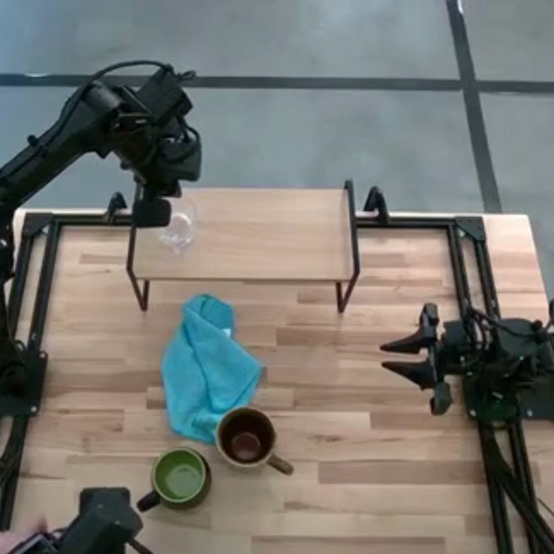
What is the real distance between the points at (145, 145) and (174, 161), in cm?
5.4
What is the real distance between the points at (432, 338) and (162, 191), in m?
0.496
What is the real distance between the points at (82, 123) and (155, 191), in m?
0.190
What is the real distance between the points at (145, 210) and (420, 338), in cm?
48.3
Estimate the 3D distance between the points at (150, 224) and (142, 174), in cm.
7.7
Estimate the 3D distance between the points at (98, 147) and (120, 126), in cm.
4.2
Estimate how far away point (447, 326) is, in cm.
82.4
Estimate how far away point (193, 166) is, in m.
0.831
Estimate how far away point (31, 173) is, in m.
0.691
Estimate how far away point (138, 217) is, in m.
0.853
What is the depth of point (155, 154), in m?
0.821
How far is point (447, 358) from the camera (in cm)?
84.7
